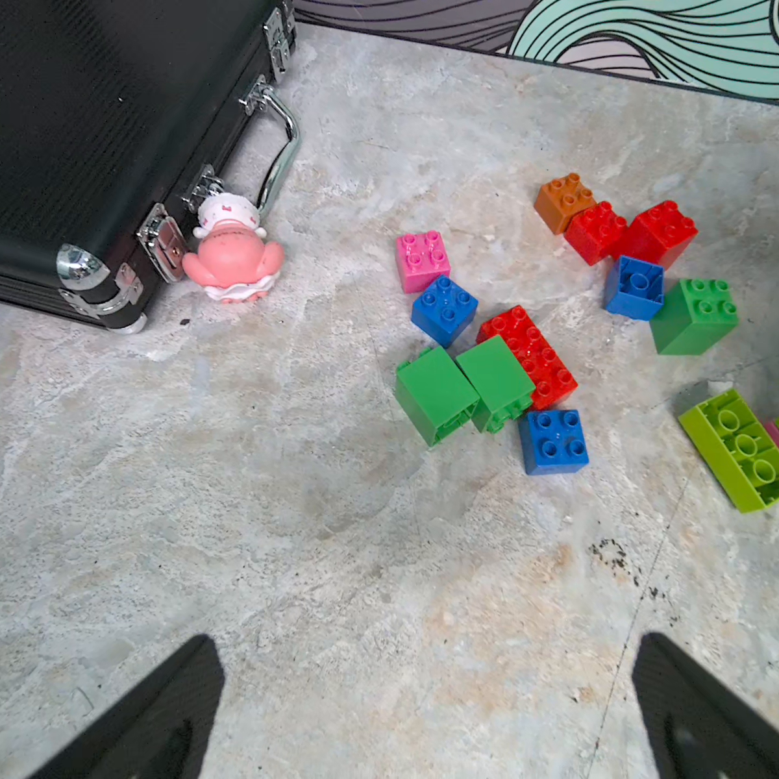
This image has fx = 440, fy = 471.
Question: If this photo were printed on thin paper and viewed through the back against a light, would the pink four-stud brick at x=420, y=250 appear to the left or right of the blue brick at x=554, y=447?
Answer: right

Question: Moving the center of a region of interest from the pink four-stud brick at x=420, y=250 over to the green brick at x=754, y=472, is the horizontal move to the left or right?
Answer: right

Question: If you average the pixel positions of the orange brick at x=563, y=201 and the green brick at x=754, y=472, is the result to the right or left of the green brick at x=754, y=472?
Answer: left

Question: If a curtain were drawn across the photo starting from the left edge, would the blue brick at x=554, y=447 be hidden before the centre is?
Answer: no

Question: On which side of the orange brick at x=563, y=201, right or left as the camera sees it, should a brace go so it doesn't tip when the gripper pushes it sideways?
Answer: right

